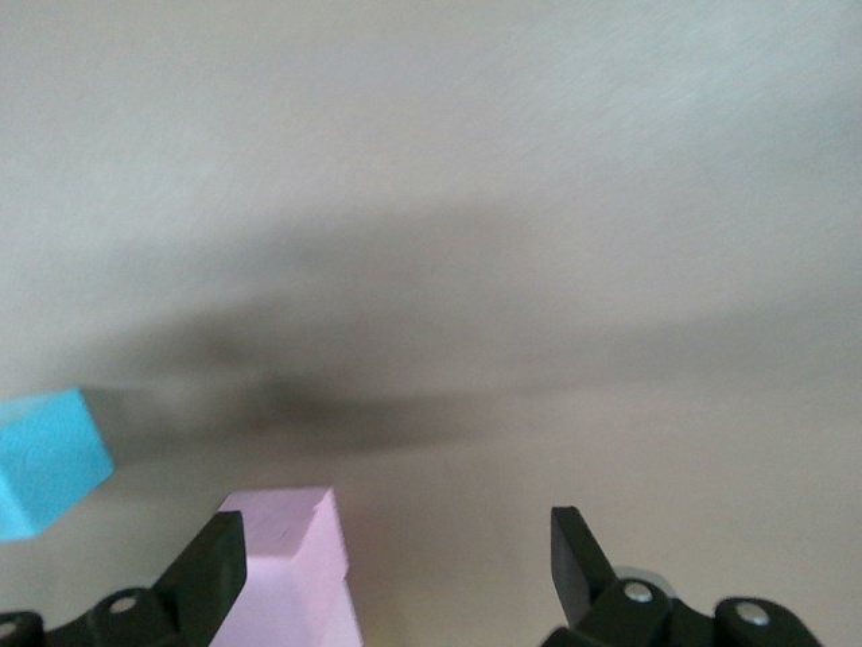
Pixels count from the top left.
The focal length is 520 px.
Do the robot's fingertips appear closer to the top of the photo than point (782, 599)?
Yes.
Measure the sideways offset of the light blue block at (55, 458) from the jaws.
184 mm to the left.
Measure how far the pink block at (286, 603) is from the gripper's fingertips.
125 mm.
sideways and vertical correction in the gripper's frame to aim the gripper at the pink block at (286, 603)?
59 mm to the left, 82 mm down.
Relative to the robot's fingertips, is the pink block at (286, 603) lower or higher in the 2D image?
Lower.
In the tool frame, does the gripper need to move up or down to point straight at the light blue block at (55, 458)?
Down.
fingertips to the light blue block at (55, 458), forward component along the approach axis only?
103 mm.
